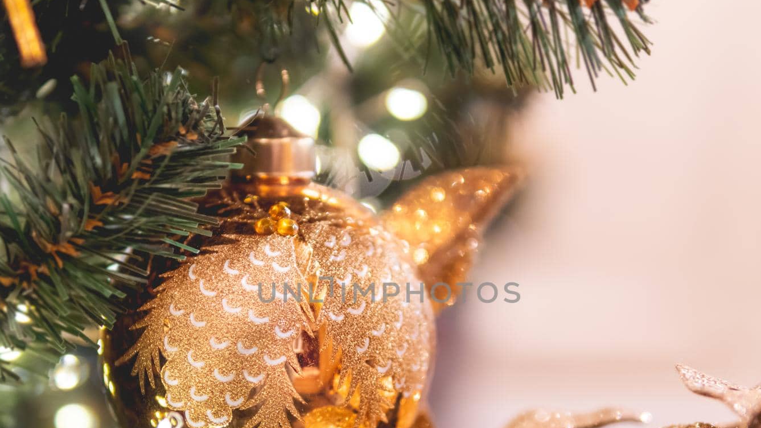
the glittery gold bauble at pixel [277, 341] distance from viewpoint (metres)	0.213
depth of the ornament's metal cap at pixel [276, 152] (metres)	0.230
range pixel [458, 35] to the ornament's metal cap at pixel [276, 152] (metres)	0.058
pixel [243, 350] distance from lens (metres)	0.212
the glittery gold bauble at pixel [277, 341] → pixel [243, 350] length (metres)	0.008
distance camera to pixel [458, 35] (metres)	0.239
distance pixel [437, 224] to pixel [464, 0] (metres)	0.080
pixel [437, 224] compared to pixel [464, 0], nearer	pixel [464, 0]
